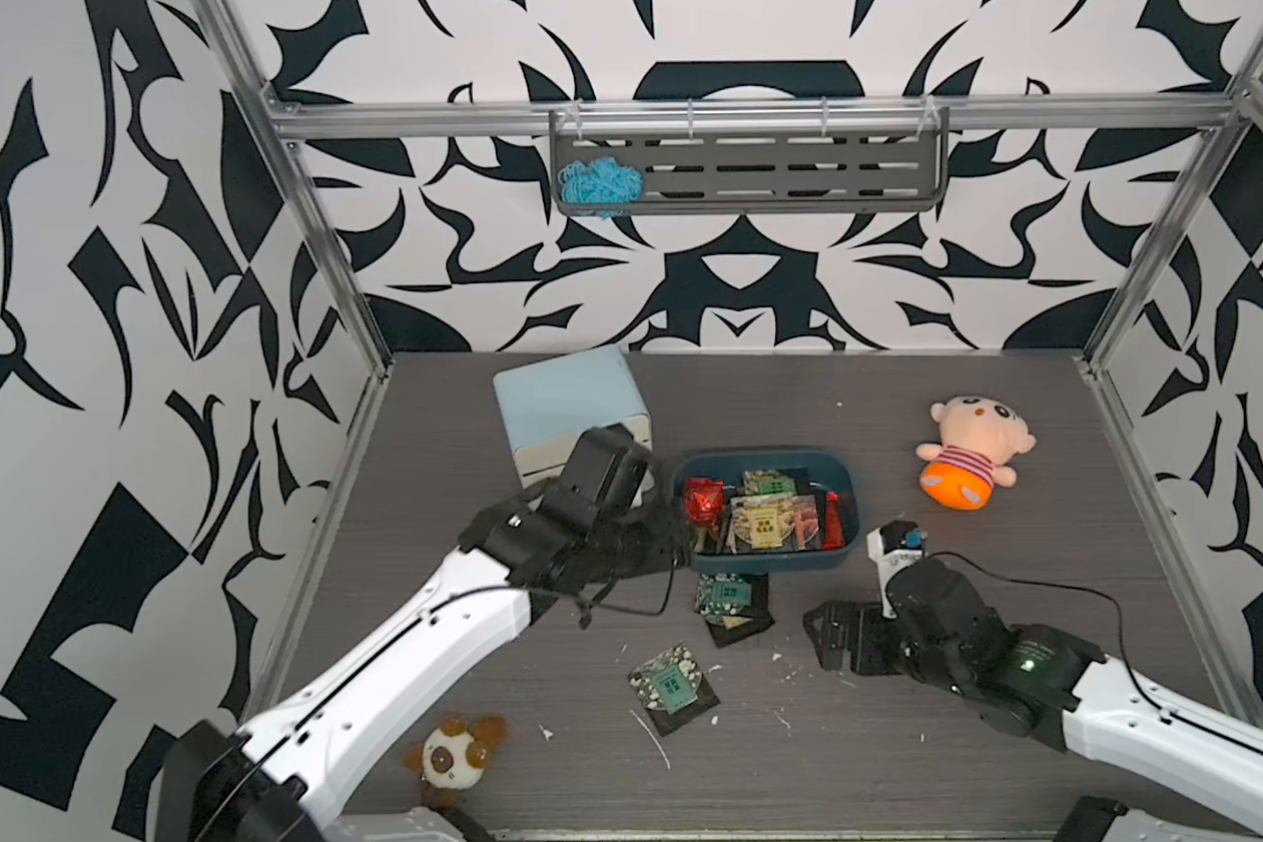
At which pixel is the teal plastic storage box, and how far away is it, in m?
(738, 508), 0.975 m
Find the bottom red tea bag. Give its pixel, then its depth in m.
(832, 540), 0.988 m
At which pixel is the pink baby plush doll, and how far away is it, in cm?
(981, 437), 102.5 cm
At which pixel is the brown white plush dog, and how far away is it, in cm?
(451, 759), 80.4 cm
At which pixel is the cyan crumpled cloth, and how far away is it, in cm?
(599, 185), 92.1 cm
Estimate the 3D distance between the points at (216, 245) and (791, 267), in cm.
74.4
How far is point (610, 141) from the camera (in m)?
0.991
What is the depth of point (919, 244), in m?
1.119
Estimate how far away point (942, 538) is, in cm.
102.4
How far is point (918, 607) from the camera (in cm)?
61.8
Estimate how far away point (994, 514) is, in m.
1.030
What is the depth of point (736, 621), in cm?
92.7
